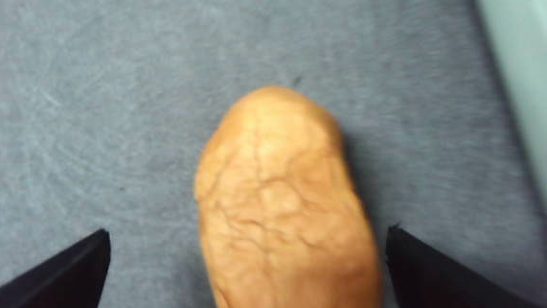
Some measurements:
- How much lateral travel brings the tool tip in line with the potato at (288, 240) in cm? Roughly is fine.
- right 1 centimetre
